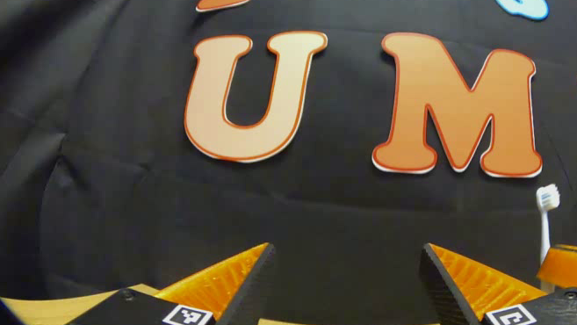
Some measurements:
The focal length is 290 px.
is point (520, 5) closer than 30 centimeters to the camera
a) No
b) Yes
a)
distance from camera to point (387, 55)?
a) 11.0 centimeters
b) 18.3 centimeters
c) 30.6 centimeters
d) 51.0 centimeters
d)
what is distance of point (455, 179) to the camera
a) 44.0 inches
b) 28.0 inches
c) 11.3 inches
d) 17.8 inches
d)
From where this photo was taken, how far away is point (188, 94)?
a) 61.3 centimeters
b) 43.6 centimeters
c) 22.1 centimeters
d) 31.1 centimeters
a)
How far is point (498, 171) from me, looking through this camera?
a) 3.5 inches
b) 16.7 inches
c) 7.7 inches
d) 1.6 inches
b)
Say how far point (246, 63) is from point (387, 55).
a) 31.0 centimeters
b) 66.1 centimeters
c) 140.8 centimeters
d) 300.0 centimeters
a)
